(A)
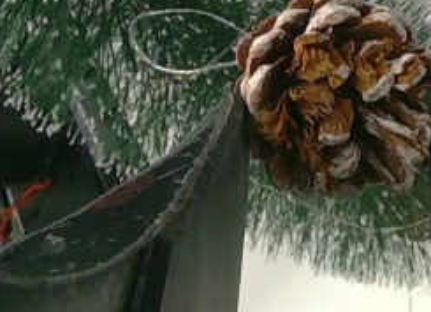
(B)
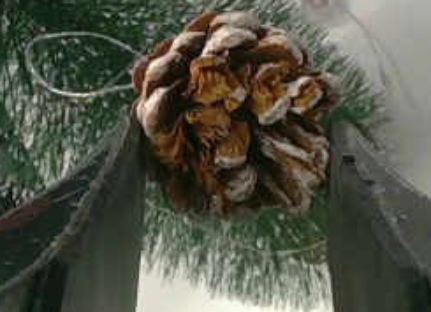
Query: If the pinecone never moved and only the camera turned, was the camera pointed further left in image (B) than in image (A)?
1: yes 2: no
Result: 2
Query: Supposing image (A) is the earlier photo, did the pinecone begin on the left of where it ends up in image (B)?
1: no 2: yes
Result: 1
